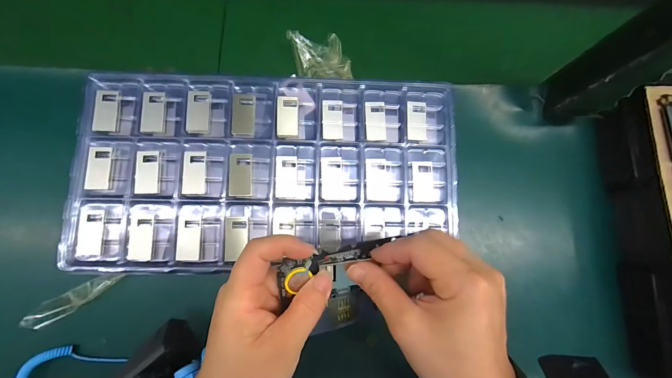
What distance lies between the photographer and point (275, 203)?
31.3 centimetres

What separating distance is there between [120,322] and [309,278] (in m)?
0.24

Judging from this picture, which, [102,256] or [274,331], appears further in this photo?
[102,256]

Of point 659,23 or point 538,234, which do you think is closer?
point 659,23

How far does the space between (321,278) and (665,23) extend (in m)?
0.33

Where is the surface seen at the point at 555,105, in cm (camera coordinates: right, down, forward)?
(24.8, -9.4, 34.1)

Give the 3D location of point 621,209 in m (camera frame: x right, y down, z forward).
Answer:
(0.331, 0.024, 0.349)

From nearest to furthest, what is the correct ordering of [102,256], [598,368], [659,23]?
[598,368] → [659,23] → [102,256]

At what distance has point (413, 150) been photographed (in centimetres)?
32.6

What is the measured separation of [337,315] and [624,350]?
1.141 feet

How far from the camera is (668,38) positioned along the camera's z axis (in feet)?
0.76

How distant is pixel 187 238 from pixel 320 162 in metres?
0.15

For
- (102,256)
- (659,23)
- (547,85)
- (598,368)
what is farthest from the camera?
(547,85)

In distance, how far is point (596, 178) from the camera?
369 millimetres

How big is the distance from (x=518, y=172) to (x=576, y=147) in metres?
0.09

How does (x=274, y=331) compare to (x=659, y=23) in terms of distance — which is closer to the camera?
(x=274, y=331)

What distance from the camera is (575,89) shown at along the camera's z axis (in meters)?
0.31

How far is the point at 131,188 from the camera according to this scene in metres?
0.30

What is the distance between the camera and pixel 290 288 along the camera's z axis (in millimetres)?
209

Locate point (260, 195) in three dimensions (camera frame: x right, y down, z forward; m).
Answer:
(-0.078, 0.007, 0.313)

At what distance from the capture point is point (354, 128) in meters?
0.33

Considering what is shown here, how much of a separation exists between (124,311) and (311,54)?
1.133ft

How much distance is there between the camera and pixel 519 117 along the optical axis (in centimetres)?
36.7
